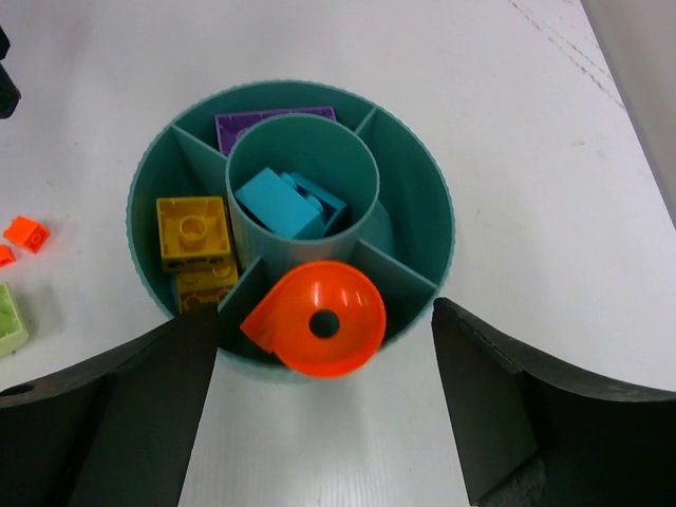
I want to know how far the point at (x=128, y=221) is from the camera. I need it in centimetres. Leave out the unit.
17.4
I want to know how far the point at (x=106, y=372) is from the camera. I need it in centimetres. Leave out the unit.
8.5
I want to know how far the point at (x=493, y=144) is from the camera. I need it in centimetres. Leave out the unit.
35.2
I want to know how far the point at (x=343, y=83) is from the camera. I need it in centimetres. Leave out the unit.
35.1
